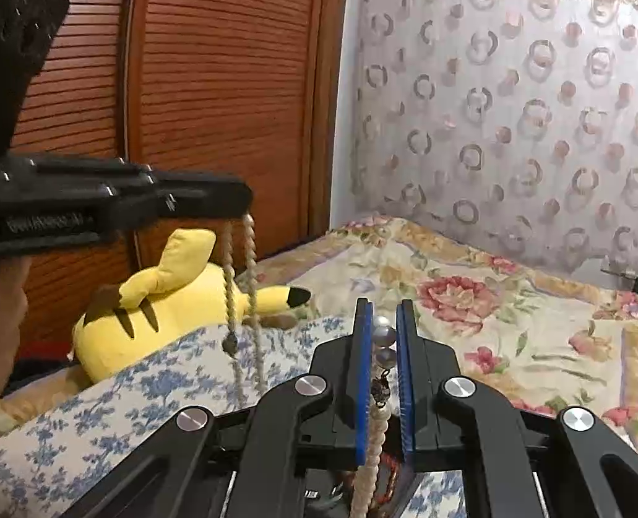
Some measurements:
**Depth reading at the spot at column 182, row 163? (Unit: metres) Digits only.**
0.98

**camera to the spot at column 509, row 226 longer than camera to the spot at column 593, row 83?**
Yes

**How far into the scene is the spot at column 499, row 152, counting from the camera? (Unit: metres) Digits only.**
1.81

**What's the depth to the spot at column 353, row 450? (Unit: metres) Digits only.**
0.07

**Camera distance of the spot at column 296, row 198? (Unit: metres) Digits only.**
1.43

